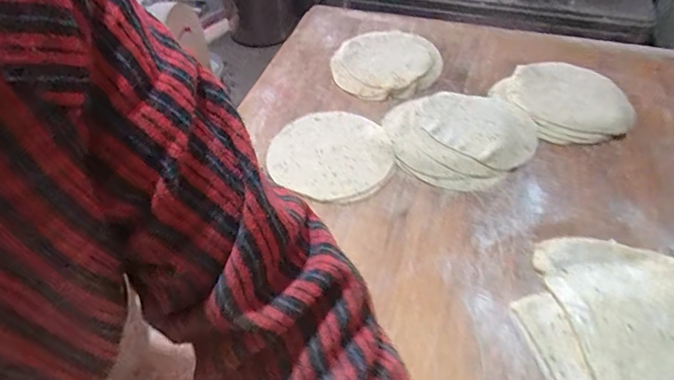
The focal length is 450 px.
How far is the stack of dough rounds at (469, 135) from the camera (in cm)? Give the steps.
Opposite edges: (381, 123), (538, 145)
Physical size ≈ 20.6 cm
Apparent size = √((538 - 381)² + (145 - 123)²) = 159 px
Distance = focal length · physical size / apparent size = 450 · 20.6 / 159 = 58.3 cm
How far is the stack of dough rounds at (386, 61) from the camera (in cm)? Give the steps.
Opposite edges: (330, 70), (442, 60)
Physical size ≈ 17.7 cm
Apparent size = √((442 - 330)² + (70 - 60)²) = 112 px
Distance = focal length · physical size / apparent size = 450 · 17.7 / 112 = 71.1 cm
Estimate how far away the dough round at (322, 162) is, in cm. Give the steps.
Opposite edges: (265, 156), (394, 157)
Physical size ≈ 16.6 cm
Apparent size = √((394 - 265)² + (157 - 156)²) = 129 px
Distance = focal length · physical size / apparent size = 450 · 16.6 / 129 = 57.9 cm
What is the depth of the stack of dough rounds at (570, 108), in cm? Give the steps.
Opposite edges: (497, 82), (633, 126)
Physical size ≈ 19.9 cm
Apparent size = √((633 - 497)² + (126 - 82)²) = 143 px
Distance = focal length · physical size / apparent size = 450 · 19.9 / 143 = 62.6 cm
